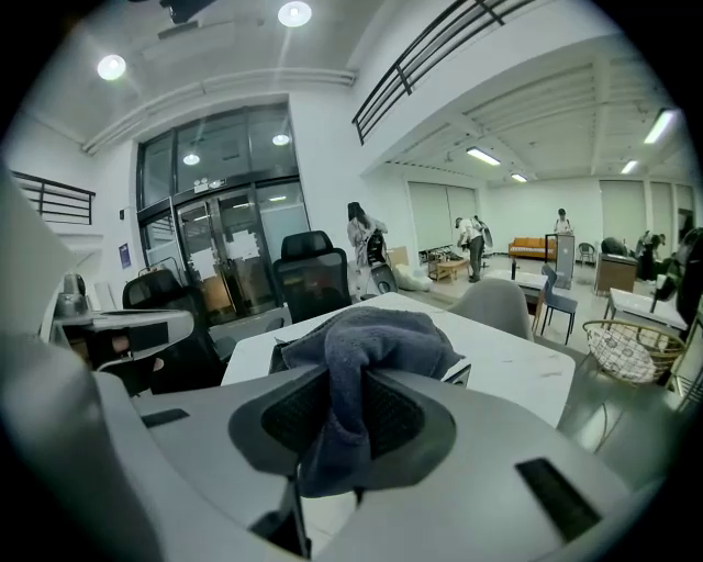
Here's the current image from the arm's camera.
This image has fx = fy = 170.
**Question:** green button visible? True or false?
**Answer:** False

**Question:** Which is at a greater distance from the camera, the point at (413, 158) or the point at (288, 304)?
**Answer:** That's the point at (413, 158).

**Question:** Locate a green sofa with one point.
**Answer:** The camera can't see the green sofa from here.

